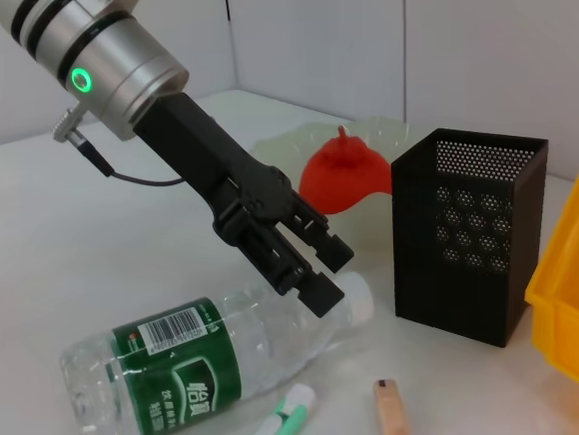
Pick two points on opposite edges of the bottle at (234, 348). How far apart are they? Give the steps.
Actual size ≈ 18.0 cm
Opposite edges: (72, 406), (373, 299)
Apparent size = √((373 - 72)² + (406 - 299)²) = 319 px
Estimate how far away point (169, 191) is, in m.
0.65
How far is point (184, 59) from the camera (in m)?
0.98
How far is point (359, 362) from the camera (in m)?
0.37
